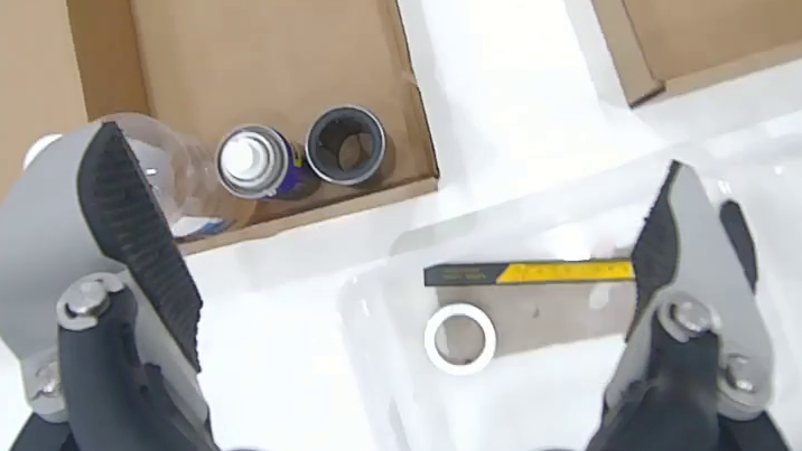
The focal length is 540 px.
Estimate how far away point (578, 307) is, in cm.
38.4
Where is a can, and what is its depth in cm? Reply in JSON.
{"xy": [259, 163], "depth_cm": 29.8}
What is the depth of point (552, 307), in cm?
38.5
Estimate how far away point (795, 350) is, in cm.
37.6
